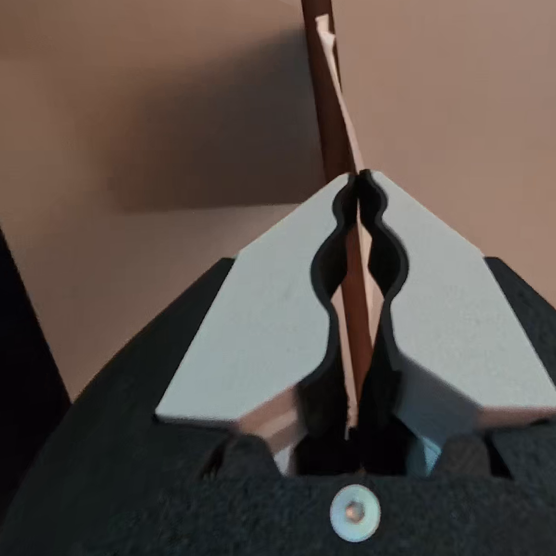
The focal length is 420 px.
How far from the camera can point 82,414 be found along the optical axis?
0.247ft

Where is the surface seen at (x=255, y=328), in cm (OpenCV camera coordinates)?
(-0.2, 0.8, 8.3)

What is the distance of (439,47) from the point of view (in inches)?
10.56

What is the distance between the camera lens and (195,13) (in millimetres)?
197

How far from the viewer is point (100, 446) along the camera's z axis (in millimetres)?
71

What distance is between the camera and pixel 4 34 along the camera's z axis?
0.174 metres

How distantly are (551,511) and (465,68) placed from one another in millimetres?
326

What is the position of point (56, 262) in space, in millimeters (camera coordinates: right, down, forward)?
(-91, -10, 209)

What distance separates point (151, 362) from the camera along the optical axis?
81 millimetres

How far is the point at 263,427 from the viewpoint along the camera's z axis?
7.1 centimetres

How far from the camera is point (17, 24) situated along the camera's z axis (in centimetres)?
17.4

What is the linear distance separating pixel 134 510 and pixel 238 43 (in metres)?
0.210

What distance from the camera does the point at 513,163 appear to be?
34.7 cm

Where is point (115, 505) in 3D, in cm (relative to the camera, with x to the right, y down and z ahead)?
(-1.9, 2.8, 6.4)
